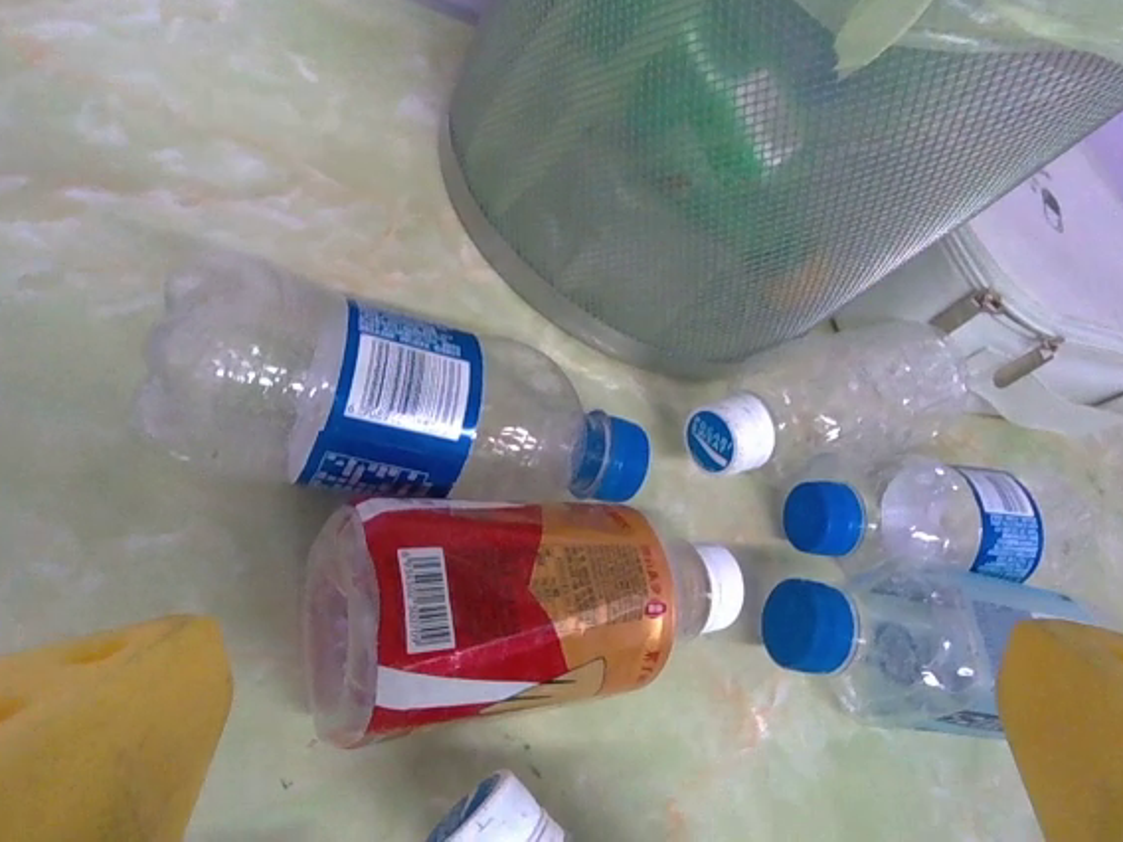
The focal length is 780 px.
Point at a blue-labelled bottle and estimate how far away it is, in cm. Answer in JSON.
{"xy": [289, 378], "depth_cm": 20.4}
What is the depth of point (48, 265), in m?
0.241
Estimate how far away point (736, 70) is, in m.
0.232
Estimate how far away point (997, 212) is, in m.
0.413
